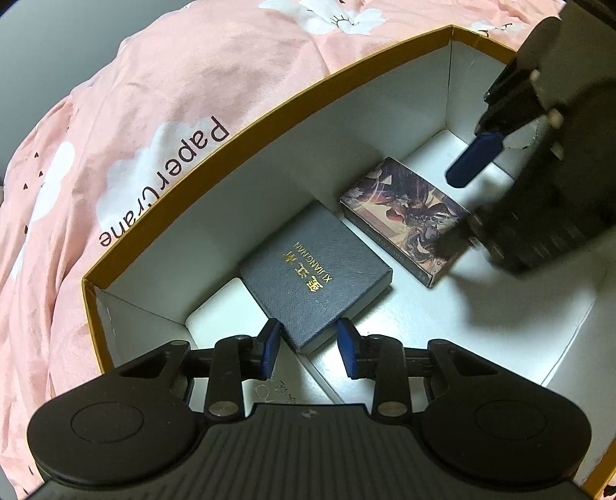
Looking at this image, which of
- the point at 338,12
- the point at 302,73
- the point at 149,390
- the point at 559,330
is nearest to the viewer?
the point at 149,390

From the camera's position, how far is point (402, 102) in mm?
161

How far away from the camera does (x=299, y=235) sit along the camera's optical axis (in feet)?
0.542

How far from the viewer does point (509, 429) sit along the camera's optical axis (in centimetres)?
4.6

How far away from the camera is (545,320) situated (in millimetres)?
144

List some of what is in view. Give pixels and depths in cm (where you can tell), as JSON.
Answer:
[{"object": "grey book-like box", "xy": [316, 277], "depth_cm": 14.9}, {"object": "flat white sheet", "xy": [216, 312], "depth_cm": 17.2}, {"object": "pink bedsheet", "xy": [154, 115], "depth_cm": 22.2}, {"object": "gold-rimmed white storage box", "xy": [270, 115]}, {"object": "illustrated photo-card box", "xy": [404, 215], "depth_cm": 16.8}]

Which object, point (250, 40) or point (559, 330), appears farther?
point (250, 40)

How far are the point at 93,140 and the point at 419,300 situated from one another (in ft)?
1.151

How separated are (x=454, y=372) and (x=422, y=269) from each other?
0.299ft

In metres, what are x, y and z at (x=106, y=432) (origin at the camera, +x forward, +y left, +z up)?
(0.042, 0.047, -0.039)

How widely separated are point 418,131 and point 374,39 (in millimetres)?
119

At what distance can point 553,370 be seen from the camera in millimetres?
132

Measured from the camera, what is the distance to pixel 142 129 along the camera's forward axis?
224 millimetres

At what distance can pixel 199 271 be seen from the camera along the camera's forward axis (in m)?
0.160

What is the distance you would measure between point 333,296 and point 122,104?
296mm

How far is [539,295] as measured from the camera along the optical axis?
150 millimetres

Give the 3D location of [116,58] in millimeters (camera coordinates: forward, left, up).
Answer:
(243, 273, 271)

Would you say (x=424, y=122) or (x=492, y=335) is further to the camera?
(x=424, y=122)
